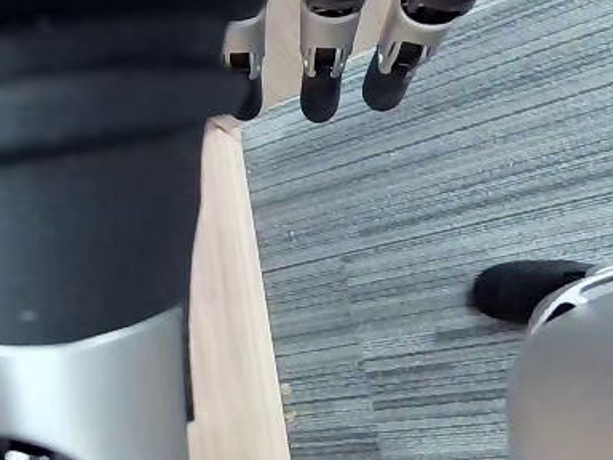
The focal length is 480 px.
- Distance of the spot at <289, 115> from the lens?
- roughly 71.9cm
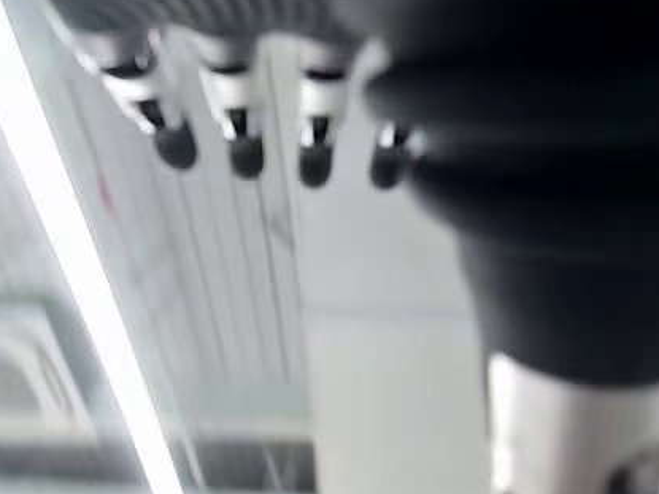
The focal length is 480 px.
- Distance of the spot at <435, 161> from the lens?
- roughly 6.5cm
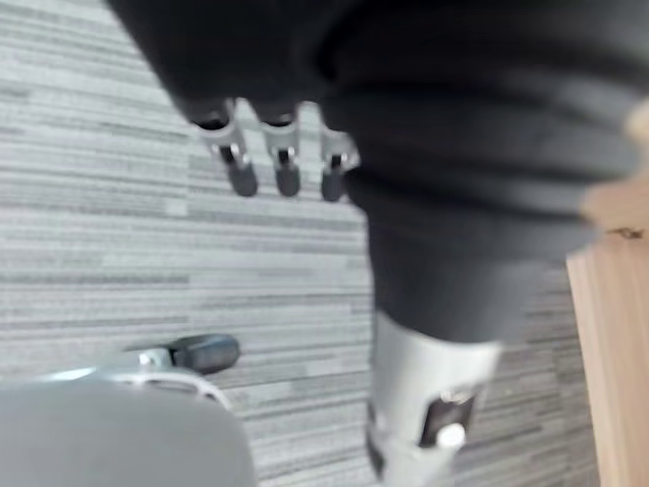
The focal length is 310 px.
- Distance of the spot at <245, 205> from the lens?
- roughly 68.1cm
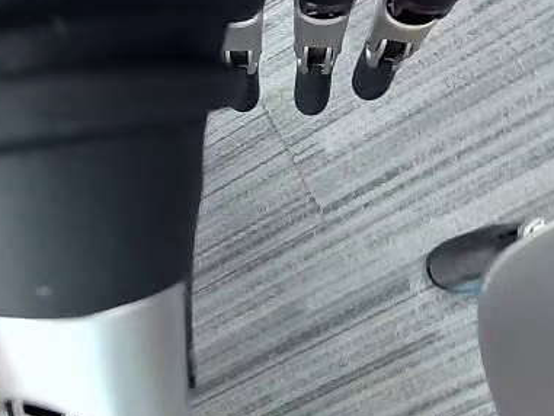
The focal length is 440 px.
- Distance of the spot at <467, 5> from the lens?
- roughly 61.2cm
